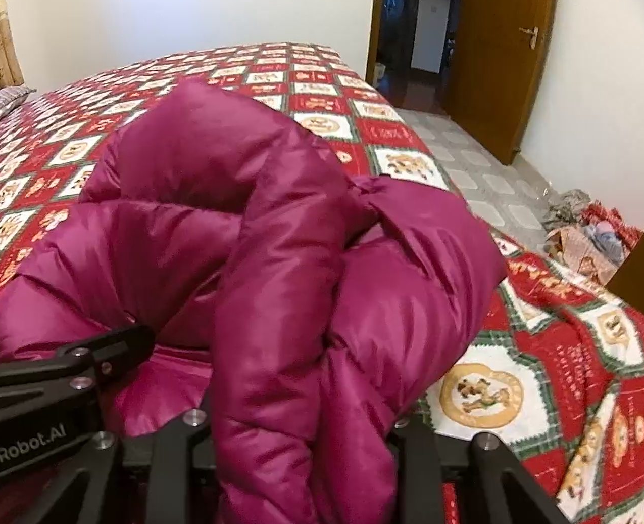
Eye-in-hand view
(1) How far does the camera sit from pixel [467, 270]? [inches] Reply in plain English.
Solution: Pixel [467, 270] sits 4 inches from the camera.
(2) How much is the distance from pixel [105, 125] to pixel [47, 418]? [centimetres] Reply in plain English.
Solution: The estimated distance from pixel [47, 418] to pixel [105, 125] is 54 centimetres.
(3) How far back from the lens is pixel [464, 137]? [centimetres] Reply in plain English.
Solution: Pixel [464, 137] has a depth from the camera of 197 centimetres.
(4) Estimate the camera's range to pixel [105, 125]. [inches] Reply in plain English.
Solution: The camera sees pixel [105, 125] at a depth of 16 inches.
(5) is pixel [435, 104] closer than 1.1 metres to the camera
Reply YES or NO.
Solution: NO
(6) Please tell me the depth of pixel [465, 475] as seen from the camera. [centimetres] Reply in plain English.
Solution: Along the camera's viewing axis, pixel [465, 475] is 6 centimetres out.
